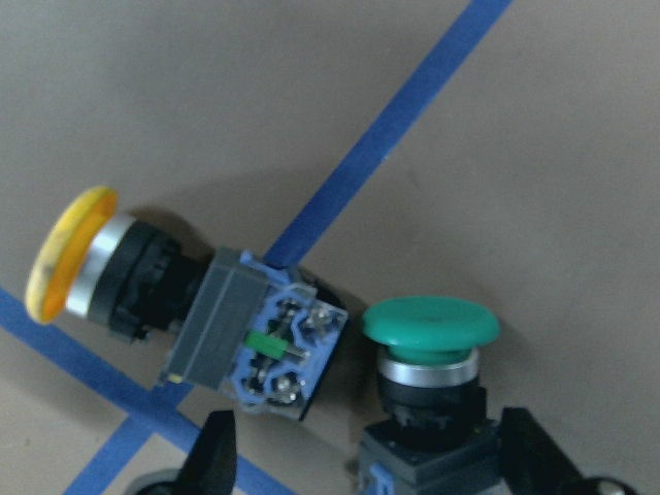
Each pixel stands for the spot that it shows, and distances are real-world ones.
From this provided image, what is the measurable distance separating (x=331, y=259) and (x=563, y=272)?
79mm

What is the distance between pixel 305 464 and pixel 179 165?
0.106 m

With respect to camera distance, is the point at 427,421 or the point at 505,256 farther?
the point at 505,256

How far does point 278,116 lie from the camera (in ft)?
0.473

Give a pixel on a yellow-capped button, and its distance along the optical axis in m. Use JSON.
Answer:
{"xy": [156, 294], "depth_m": 0.120}

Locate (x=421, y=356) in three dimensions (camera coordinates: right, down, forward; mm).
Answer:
(23, 29, 126)

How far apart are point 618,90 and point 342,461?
0.153 m

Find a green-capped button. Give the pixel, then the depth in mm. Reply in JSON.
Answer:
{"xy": [430, 355], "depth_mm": 125}

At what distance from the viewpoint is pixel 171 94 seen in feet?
0.460

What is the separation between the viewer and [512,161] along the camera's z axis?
154 millimetres

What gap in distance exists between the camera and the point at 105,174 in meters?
0.141

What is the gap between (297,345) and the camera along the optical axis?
0.418 feet

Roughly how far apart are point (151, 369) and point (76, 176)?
0.063 meters

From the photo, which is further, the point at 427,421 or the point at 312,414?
the point at 312,414

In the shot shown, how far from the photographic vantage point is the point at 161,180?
14.3 cm

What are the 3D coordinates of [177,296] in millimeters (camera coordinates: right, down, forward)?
(-40, 13, 122)

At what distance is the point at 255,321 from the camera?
12.3 cm

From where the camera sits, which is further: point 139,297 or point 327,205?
point 327,205

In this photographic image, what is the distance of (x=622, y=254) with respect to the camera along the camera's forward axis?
16.3 cm
